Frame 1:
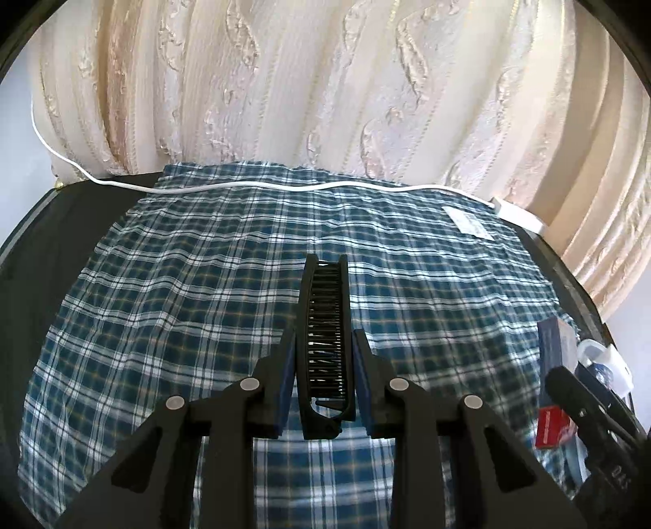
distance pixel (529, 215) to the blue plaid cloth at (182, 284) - 659 millimetres.
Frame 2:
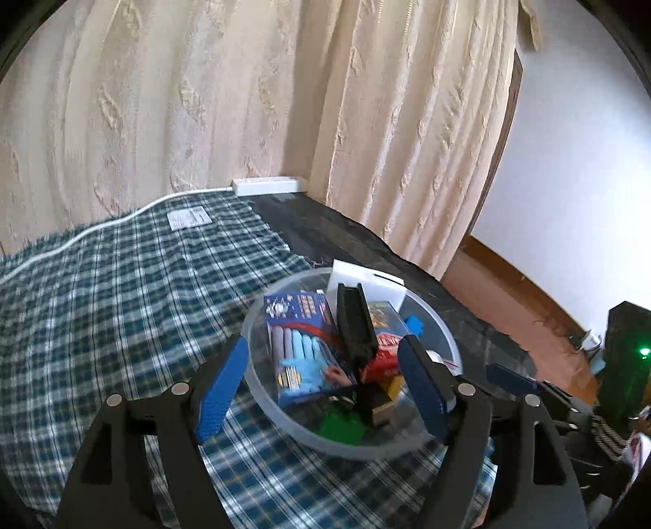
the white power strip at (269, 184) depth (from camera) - 553 millimetres.
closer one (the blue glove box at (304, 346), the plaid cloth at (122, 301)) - The blue glove box.
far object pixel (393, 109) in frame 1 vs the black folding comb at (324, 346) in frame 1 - Pixel (393, 109) in frame 1.
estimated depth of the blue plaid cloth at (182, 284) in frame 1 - 197 millimetres.
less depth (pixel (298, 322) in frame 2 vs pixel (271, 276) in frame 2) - Pixel (298, 322) in frame 2.
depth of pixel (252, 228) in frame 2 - 426 millimetres.
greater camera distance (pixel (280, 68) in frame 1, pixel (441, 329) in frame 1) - Pixel (280, 68) in frame 1.
